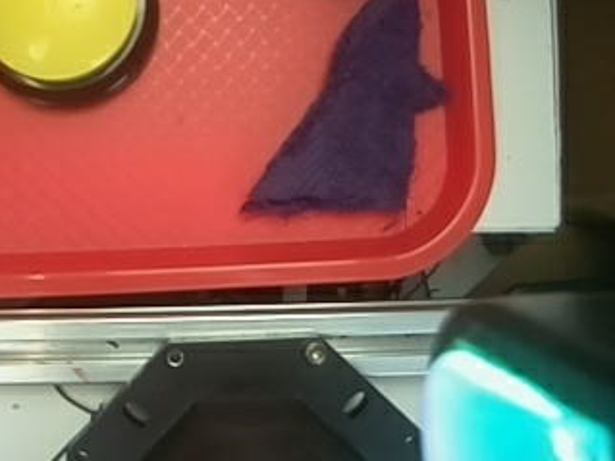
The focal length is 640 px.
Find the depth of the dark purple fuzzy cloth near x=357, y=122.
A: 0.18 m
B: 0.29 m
B

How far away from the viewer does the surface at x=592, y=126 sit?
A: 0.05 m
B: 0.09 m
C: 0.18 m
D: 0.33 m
D

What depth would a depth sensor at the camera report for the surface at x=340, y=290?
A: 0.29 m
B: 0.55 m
A

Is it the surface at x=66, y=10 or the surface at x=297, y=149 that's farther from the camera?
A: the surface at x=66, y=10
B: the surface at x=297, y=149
B

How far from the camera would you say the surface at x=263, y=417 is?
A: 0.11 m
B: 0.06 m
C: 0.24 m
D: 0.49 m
C

